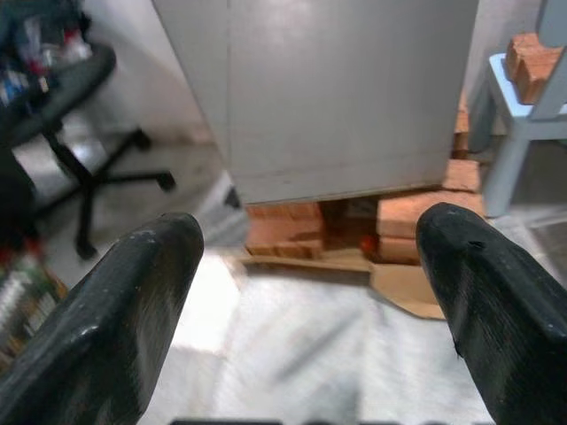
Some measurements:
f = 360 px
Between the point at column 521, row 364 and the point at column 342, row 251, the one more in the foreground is the point at column 521, row 364.
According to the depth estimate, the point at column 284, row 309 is 874 mm from the camera.
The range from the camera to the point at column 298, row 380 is 771 mm.
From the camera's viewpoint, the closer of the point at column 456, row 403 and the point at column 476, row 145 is the point at column 456, row 403.
